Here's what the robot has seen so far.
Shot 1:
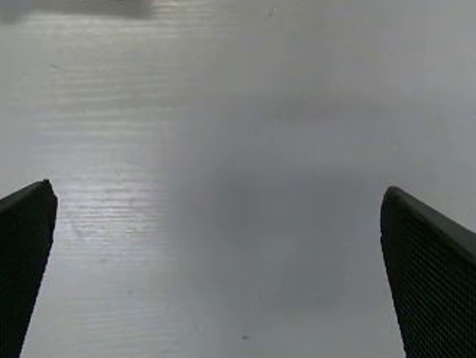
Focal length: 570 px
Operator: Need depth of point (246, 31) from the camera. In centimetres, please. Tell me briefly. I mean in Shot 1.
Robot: Close to 29.9 cm.
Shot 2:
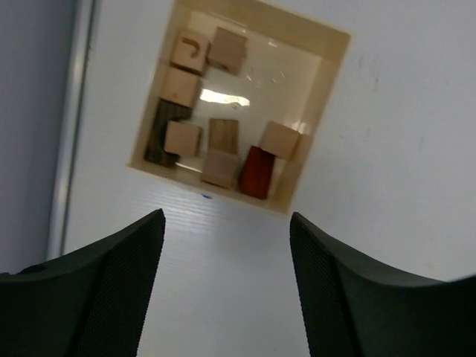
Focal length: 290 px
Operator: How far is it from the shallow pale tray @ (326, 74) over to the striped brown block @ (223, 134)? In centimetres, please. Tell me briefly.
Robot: ~12.3 cm
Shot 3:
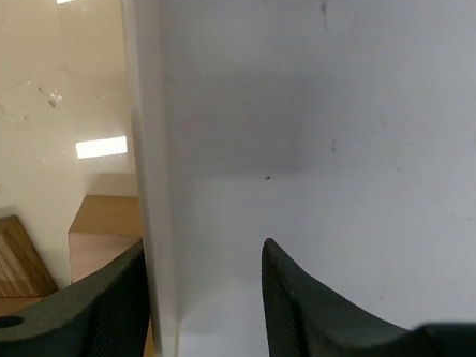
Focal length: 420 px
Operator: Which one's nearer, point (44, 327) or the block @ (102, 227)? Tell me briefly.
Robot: Point (44, 327).
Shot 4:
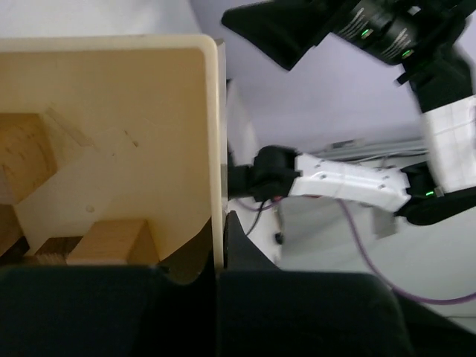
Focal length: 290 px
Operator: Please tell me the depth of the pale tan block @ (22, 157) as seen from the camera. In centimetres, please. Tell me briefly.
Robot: I'd say 12.4 cm.
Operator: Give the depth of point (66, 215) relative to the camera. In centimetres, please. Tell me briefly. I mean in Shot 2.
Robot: The depth is 33.0 cm.
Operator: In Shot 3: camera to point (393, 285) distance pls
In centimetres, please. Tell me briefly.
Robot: 21.7 cm or so.
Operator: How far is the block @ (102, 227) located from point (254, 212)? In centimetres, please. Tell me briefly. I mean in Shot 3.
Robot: Approximately 6.9 cm.
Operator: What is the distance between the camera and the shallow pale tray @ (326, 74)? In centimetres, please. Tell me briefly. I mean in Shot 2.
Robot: About 29.8 cm from the camera.
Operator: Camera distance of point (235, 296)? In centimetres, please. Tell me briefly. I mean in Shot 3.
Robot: The depth is 21.3 cm.
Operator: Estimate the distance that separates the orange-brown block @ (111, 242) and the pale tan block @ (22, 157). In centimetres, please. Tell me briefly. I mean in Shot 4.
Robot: About 5.4 cm apart.
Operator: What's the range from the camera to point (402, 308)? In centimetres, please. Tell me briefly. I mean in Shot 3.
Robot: It's roughly 22.4 cm from the lens.
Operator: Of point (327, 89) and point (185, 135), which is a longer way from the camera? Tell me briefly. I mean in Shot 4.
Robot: Point (327, 89) is the farther one.
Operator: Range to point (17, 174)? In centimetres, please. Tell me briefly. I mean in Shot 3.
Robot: I'd say 17.5 cm.
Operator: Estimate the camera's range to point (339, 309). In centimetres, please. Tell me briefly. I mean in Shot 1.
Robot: Somewhere near 33.6 cm.
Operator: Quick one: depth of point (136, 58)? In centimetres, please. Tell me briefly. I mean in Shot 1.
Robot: 29.7 cm from the camera.
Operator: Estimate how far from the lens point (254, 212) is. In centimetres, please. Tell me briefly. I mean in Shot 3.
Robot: I'd estimate 19.3 cm.
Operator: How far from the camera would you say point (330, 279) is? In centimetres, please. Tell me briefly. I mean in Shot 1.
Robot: The depth is 33.1 cm.
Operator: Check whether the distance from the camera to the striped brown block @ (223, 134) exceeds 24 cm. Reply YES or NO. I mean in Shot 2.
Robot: YES.
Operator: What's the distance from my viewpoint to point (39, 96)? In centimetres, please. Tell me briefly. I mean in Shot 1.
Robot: Approximately 29.7 cm.
